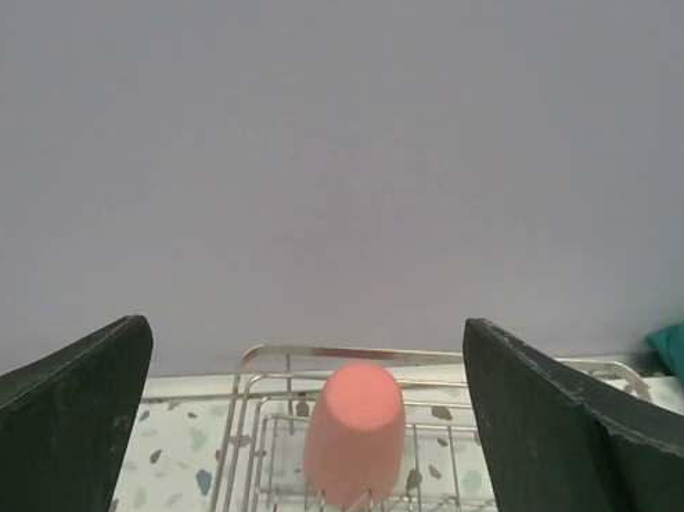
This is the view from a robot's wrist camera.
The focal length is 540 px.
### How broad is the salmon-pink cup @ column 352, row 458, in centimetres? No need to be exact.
Somewhere near 7 centimetres.

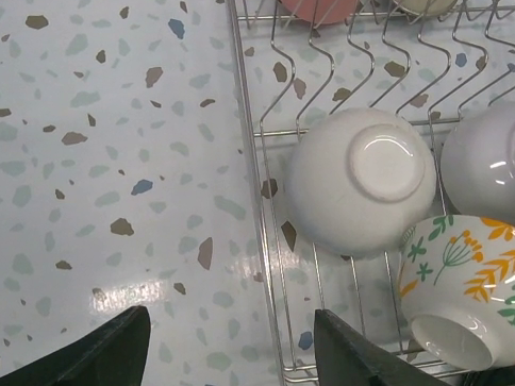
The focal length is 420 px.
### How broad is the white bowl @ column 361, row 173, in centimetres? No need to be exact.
Somewhere near 11 centimetres.

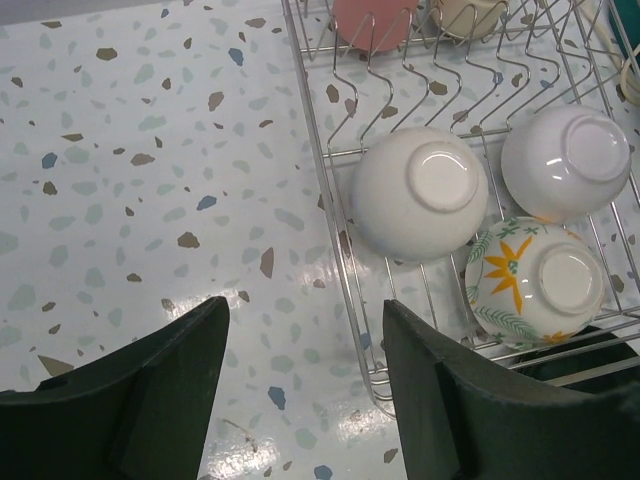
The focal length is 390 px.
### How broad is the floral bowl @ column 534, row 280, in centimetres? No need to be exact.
Somewhere near 10 centimetres.

